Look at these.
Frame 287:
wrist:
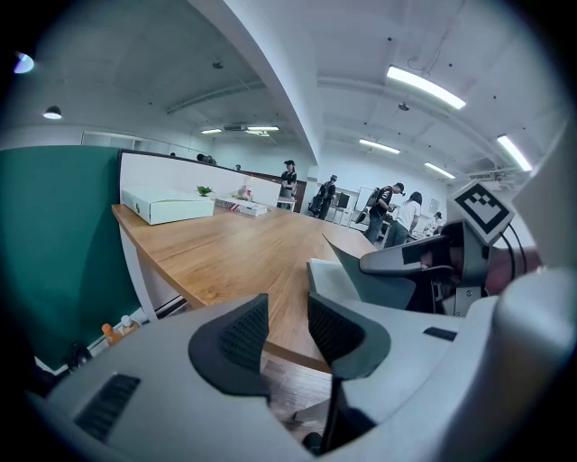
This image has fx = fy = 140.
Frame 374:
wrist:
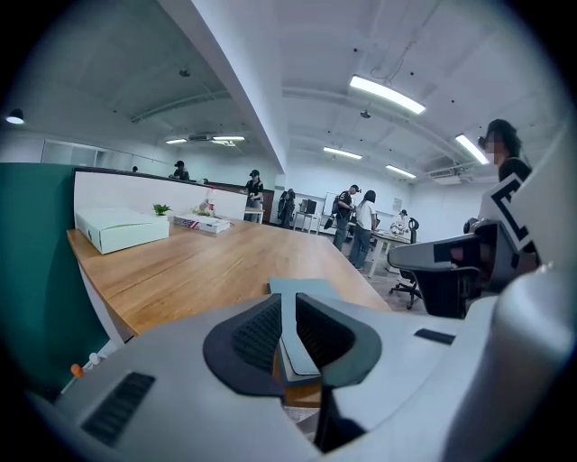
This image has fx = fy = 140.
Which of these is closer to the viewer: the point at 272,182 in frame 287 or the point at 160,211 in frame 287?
point at 160,211 in frame 287
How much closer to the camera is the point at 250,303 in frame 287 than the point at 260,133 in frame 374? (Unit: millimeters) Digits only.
2058
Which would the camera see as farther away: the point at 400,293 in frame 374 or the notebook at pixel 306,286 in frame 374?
point at 400,293 in frame 374
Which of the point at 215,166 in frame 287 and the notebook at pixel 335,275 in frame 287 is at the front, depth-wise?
notebook at pixel 335,275 in frame 287
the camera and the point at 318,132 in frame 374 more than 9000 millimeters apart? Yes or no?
No.
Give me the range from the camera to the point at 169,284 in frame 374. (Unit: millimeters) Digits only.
194
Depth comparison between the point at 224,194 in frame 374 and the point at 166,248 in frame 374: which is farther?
point at 224,194 in frame 374
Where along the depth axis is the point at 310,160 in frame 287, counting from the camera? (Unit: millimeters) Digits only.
4434
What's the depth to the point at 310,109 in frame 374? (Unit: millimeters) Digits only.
2761
